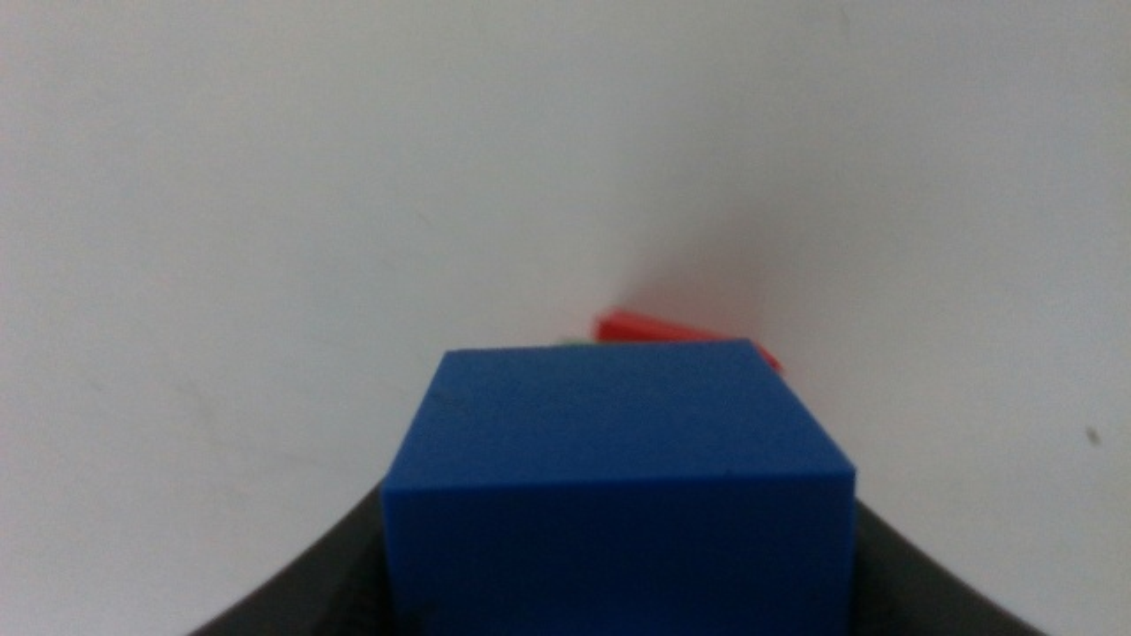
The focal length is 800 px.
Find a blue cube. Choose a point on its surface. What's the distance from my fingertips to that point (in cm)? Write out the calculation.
Where the fingertips would meet: at (603, 537), depth ~ 11.9 cm
Blue cube: at (622, 479), depth ~ 9.2 cm
Forward = object depth - fingertip depth = 9.2 - 11.9 = -2.7 cm
Right of the fingertips ~ 0.1 cm
Down from the fingertips ~ -1.4 cm
Straight-line distance = sqrt(forward**2 + right**2 + down**2) = sqrt((-2.7)**2 + 0.1**2 + (-1.4)**2) = 3.0 cm
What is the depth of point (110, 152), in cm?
26.8
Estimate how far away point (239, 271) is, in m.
0.27
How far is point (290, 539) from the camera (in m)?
0.27
